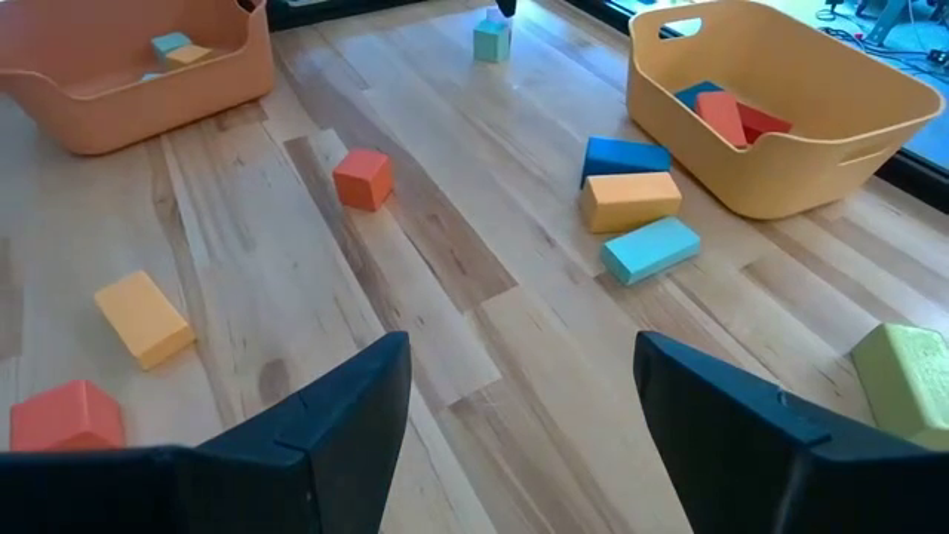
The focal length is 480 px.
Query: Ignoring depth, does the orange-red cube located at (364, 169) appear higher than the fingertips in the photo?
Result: yep
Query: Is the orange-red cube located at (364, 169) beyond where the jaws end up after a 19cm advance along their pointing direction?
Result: yep
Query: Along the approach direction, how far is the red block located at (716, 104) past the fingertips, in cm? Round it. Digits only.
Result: 33
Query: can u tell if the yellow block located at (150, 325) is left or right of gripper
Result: left
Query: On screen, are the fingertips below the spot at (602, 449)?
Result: nope
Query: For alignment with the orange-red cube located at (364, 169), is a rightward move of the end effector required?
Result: nope
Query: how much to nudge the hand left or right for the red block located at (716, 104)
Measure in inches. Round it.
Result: 7 to the right
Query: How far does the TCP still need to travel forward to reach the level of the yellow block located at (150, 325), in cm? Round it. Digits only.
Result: 14
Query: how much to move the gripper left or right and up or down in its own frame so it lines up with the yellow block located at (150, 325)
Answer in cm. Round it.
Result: 19 to the left / 7 down
